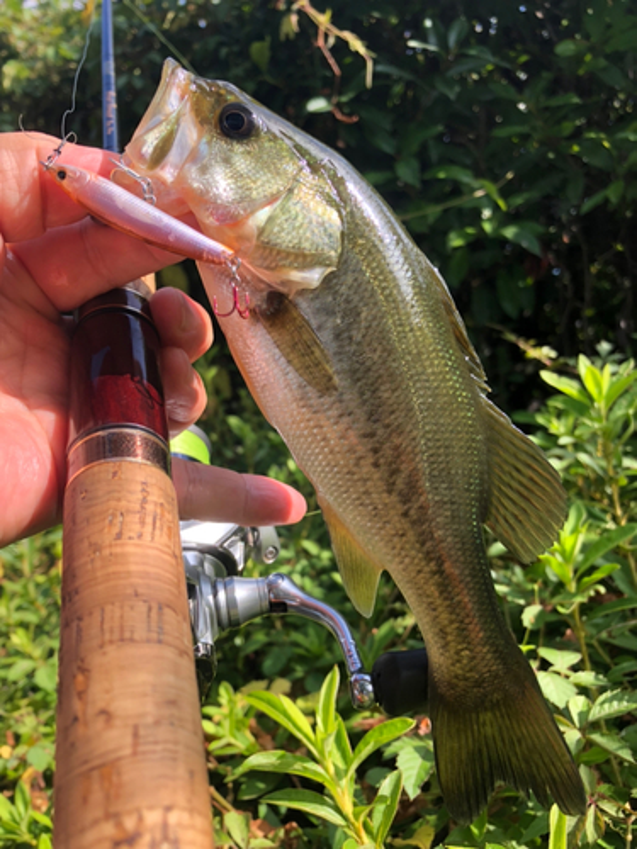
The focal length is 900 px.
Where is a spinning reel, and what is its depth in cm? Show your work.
Position in the image: (274, 596)
Opposite edges: (172, 450), (420, 712)
Apparent size = √((420 - 172)² + (712 - 450)²) = 361 px
Physical size ≈ 11.5 cm
Distance = focal length · physical size / apparent size = 900 · 11.5 / 361 = 28.7 cm
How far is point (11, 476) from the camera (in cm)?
25.8
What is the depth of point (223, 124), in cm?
26.4
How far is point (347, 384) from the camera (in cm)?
26.1
